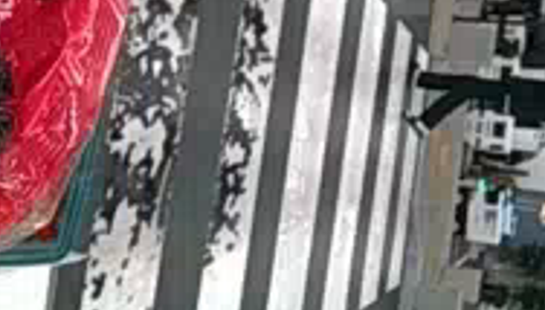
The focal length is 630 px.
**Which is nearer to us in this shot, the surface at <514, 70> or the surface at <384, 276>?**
The surface at <384, 276> is in front.

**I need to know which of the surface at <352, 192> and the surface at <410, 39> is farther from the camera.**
The surface at <410, 39> is the farther one.

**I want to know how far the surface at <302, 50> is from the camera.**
Somewhere near 315 centimetres.

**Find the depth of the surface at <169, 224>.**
It's roughly 221 centimetres from the lens.

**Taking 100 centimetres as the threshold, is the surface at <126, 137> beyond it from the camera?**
yes

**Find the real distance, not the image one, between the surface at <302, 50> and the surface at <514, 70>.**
Around 643 centimetres, point to point.

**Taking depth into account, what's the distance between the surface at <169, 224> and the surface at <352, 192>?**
It's about 227 centimetres.

